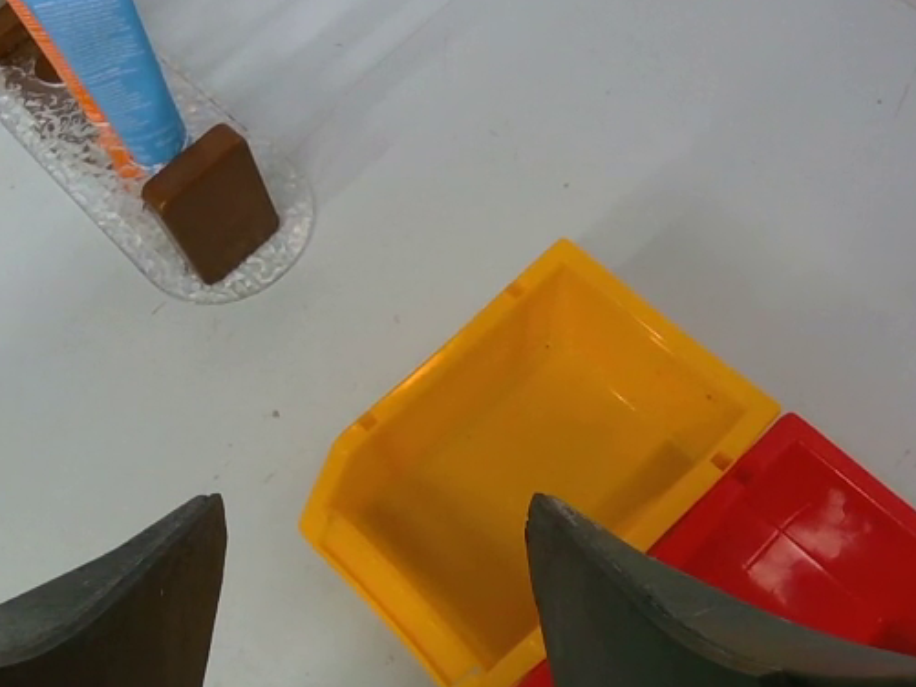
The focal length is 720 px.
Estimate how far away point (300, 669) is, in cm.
35.4
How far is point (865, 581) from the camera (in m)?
0.308
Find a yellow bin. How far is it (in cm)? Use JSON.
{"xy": [573, 397], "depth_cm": 37.7}
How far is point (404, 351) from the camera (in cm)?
40.2
